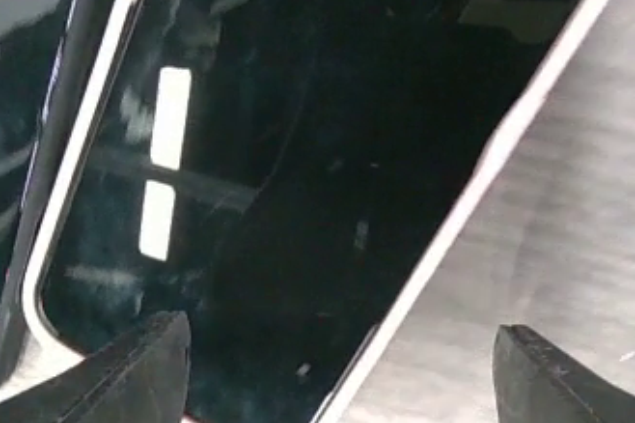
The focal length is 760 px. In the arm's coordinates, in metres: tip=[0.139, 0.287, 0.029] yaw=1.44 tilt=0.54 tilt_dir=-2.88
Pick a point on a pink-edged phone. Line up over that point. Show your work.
Pink-edged phone: pixel (350, 80)
Spot straight below the gripper: (346, 327)
Error right in the image ≈ 0.001 m
Error up in the image ≈ 0.051 m
Image right, in the arm's axes = (cos(yaw), sin(yaw)) = (cos(1.44), sin(1.44)) = (0.130, 0.991)
Image up, in the arm's axes = (-sin(yaw), cos(yaw)) = (-0.991, 0.130)
Move = error right × image right + error up × image up = 0.001 × (0.130, 0.991) + 0.051 × (-0.991, 0.130) = (-0.050, 0.008) m
Goal = tip + move = (0.139, 0.287) + (-0.050, 0.008) = (0.089, 0.295) m
Length of the move = √((-0.050)² + 0.008²) = 0.051 m
Lined up already (within 0.02 m)? 0.051 ≥ 0.02, so no
